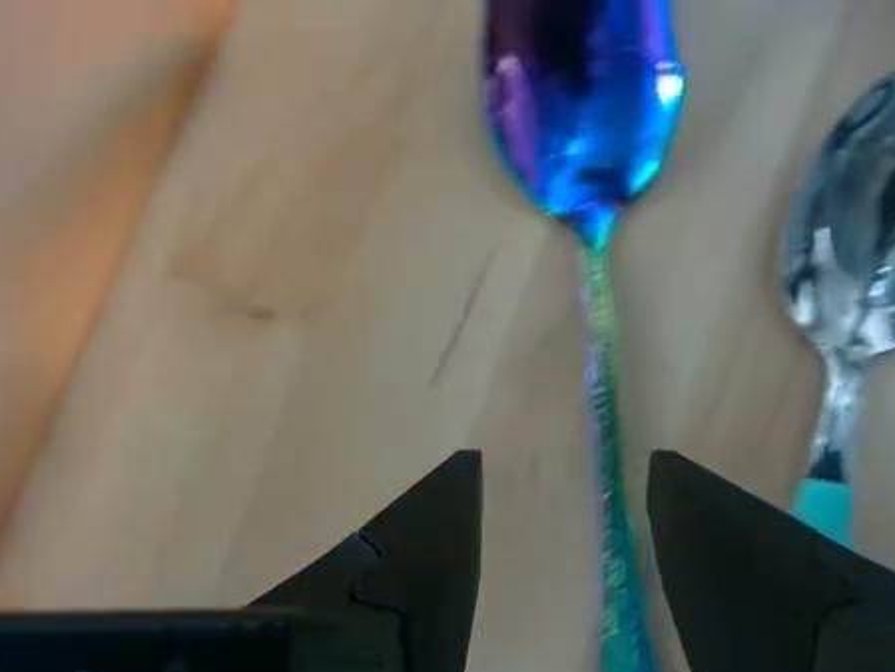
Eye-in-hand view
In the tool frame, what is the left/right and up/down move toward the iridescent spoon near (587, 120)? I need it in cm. right: 0.5 / up: 5.7
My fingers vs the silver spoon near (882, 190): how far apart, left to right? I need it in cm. right: 6.5
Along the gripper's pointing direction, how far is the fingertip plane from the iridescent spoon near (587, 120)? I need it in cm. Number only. 4.1
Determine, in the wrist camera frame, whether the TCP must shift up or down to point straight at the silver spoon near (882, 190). up
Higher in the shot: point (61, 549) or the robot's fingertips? the robot's fingertips
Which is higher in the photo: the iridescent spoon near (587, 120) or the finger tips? the iridescent spoon near (587, 120)
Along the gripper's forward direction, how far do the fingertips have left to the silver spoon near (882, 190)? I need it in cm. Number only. 3.8
